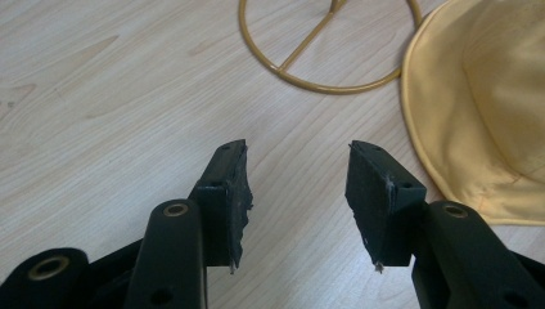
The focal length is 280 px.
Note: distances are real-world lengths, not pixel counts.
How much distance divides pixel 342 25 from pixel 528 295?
9.40 inches

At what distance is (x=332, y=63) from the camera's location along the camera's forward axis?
0.750 ft

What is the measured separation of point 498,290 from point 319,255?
13.8cm

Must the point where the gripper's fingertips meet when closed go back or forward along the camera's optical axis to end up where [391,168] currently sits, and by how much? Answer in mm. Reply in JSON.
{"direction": "back", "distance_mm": 31}

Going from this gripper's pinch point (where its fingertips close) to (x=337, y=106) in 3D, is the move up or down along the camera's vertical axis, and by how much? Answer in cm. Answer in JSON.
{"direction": "up", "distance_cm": 4.5}

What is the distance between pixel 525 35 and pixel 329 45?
0.12 metres

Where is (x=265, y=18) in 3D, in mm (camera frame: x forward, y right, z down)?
(241, -6, -118)

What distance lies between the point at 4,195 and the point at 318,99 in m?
0.23

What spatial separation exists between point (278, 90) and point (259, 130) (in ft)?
0.12

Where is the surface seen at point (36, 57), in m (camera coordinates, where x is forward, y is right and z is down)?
(0.221, -0.188, -0.078)

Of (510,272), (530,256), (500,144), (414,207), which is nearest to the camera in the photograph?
(510,272)

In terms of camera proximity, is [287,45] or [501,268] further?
[287,45]

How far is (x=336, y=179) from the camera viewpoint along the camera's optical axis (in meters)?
0.20

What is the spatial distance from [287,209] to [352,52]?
0.14 metres

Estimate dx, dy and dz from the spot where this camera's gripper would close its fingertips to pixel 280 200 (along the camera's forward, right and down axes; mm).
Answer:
(77, -4, 23)

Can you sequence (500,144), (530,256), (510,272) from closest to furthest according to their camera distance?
(510,272)
(500,144)
(530,256)

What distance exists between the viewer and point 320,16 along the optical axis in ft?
0.80

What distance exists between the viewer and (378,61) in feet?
0.76

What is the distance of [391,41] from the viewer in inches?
9.38

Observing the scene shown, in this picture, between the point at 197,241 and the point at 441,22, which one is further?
the point at 441,22

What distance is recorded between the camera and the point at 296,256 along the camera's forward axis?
0.18m

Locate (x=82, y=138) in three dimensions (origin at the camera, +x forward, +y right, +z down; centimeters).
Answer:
(20.0, -13.7, -1.2)

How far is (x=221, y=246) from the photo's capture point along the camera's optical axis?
79 mm

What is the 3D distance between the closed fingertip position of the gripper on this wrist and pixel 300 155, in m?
0.09

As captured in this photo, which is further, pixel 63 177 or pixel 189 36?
pixel 189 36

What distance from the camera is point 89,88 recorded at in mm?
214

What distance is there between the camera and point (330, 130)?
0.21 meters
